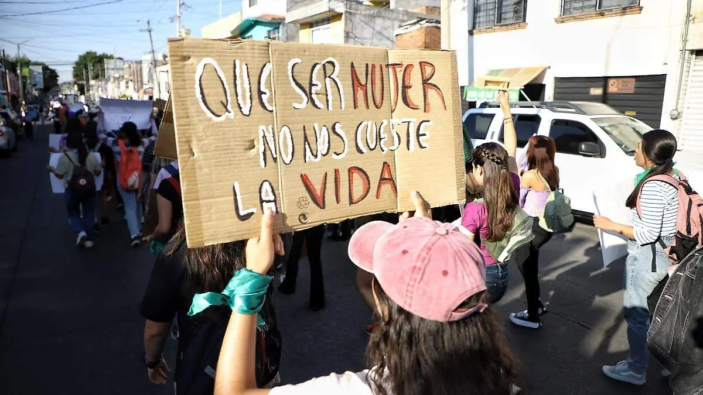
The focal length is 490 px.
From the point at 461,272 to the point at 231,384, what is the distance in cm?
72

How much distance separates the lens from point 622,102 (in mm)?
12180

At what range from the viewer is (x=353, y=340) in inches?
172

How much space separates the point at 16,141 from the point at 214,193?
26139mm

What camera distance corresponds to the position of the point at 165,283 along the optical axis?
2.07 m

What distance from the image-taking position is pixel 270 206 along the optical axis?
158cm

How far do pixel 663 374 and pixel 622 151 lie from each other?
4.53 metres

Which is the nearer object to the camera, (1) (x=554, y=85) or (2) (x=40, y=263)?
(2) (x=40, y=263)

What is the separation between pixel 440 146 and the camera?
6.48ft

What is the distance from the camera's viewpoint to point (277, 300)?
17.2 ft

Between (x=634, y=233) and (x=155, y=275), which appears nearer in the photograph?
(x=155, y=275)

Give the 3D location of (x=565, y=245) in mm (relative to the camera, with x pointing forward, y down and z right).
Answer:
(7109, 697, 3099)

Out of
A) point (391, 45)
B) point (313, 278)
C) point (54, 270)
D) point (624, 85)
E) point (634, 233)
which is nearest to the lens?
point (634, 233)

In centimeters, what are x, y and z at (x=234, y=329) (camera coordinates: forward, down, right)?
(141, 38, -34)

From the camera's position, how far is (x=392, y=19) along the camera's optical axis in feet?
68.4

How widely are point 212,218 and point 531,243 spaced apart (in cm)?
354

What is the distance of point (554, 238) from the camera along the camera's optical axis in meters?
7.45

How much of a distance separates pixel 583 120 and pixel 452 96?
6879mm

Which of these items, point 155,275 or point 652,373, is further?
point 652,373

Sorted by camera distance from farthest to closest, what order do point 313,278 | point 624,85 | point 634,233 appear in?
point 624,85
point 313,278
point 634,233

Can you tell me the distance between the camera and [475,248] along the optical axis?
1319mm

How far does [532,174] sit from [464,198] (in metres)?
2.83

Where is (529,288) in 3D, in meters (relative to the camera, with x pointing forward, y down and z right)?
(4.45, 0.83, 1.62)
